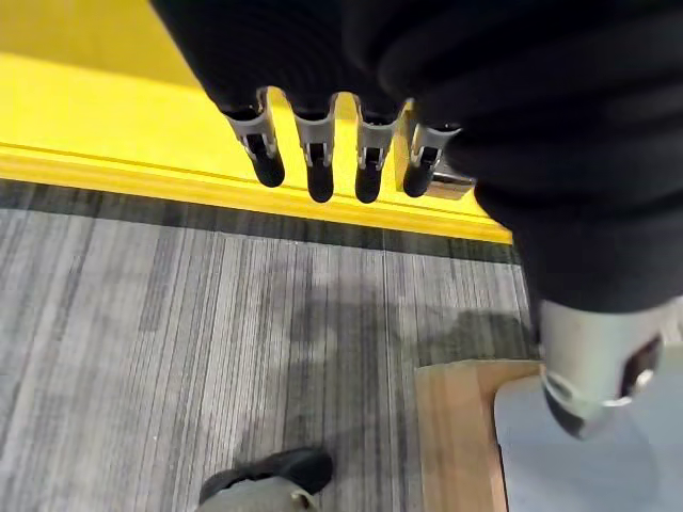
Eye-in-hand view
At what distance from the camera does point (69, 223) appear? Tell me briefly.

Point (69, 223) is at a depth of 0.528 metres.

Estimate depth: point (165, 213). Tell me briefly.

The camera sees point (165, 213) at a depth of 0.569 metres.

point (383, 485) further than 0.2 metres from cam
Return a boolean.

True

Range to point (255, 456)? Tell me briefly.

The distance from the camera to point (255, 456) is 0.502 metres.

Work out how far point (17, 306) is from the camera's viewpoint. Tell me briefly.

From the lens, point (17, 306) is about 0.479 metres away.

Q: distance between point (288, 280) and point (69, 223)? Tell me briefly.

The distance of point (288, 280) from point (69, 223) is about 0.353 metres.

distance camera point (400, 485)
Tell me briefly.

Point (400, 485) lies at roughly 0.537 metres from the camera.

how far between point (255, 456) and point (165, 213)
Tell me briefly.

In the real scene, point (255, 456) and point (165, 213) are separated by 0.420 metres, point to point.

